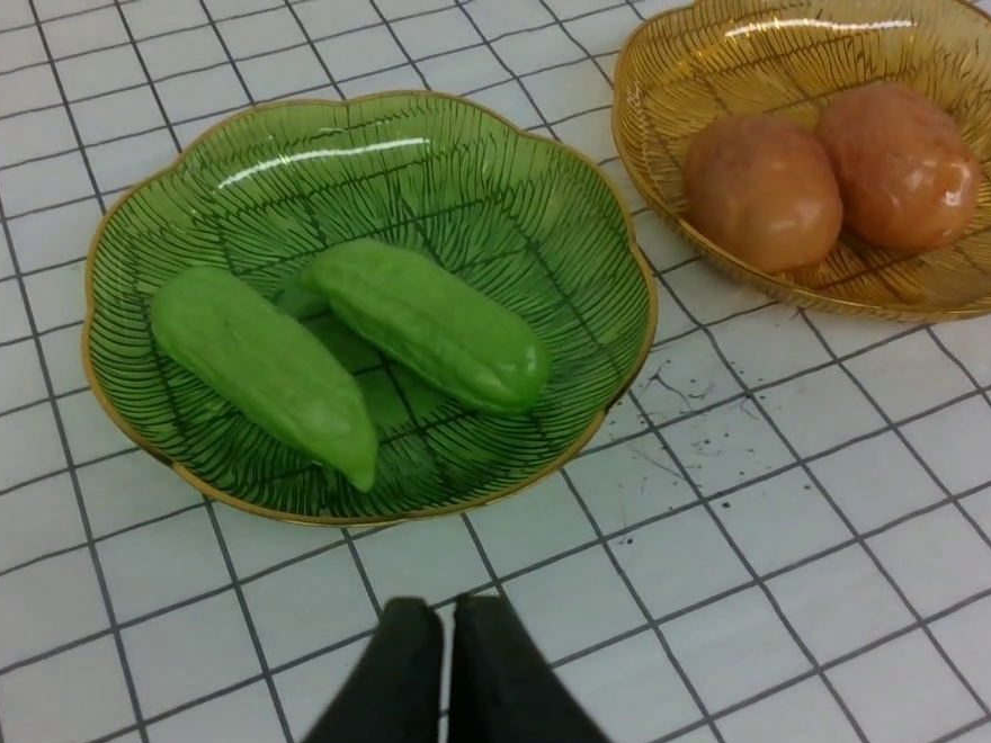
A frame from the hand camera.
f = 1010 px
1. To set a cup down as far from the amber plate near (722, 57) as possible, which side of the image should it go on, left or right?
Left.
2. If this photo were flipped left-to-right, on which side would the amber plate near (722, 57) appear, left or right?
Left.
